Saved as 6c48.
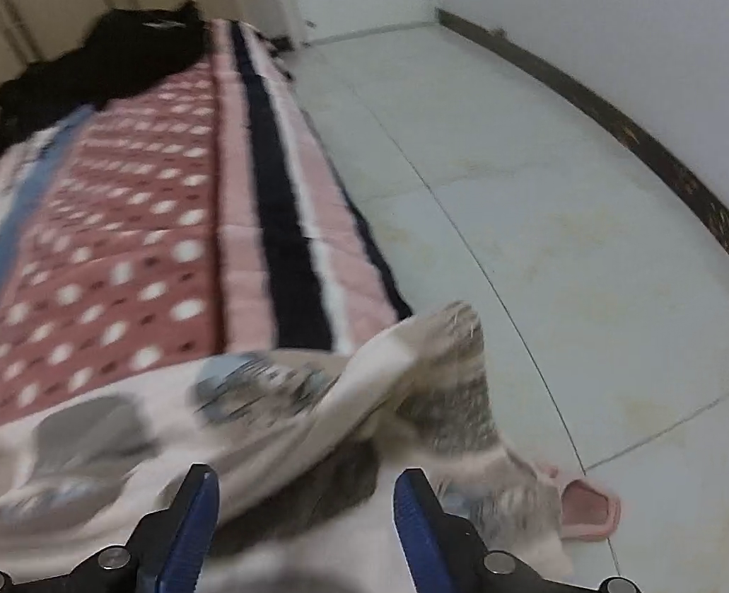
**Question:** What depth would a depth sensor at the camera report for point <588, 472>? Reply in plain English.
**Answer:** Its depth is about 65.7 cm.

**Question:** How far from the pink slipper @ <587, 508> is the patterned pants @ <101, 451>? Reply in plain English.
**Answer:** About 68.9 cm.

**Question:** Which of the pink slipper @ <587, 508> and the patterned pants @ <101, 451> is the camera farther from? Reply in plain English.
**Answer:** Probably the pink slipper.

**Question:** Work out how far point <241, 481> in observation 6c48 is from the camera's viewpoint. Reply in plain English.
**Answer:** It's about 17.1 cm away.

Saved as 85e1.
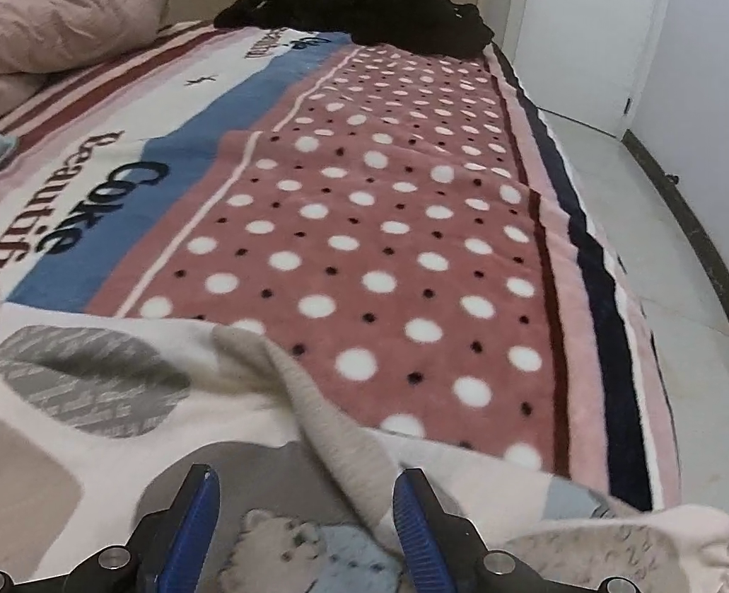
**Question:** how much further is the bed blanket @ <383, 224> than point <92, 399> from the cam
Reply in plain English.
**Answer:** 13.8 cm behind.

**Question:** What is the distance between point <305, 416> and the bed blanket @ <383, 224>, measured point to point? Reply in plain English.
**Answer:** approx 17.6 cm

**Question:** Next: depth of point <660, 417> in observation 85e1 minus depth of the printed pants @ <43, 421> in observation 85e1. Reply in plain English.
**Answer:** Around 7.6 cm, I think.

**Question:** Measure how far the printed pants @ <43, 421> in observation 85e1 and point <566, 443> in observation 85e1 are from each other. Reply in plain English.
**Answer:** 26.0 cm

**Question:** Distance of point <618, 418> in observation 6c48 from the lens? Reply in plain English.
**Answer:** Looks like 71.0 cm.

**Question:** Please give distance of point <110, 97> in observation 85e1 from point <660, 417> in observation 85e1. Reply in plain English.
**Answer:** It comes to 75.7 cm.

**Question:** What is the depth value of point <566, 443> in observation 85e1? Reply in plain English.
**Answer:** Roughly 19.8 cm.

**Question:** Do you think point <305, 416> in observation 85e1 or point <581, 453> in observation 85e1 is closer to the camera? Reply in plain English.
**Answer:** Looks like point <305, 416> in observation 85e1.

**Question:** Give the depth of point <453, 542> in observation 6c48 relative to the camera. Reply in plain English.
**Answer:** 7.8 cm from the camera.

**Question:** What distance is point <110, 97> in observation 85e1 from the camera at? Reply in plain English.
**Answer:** Somewhere near 53.8 cm.

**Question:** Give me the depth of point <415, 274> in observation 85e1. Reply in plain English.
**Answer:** Somewhere near 26.9 cm.

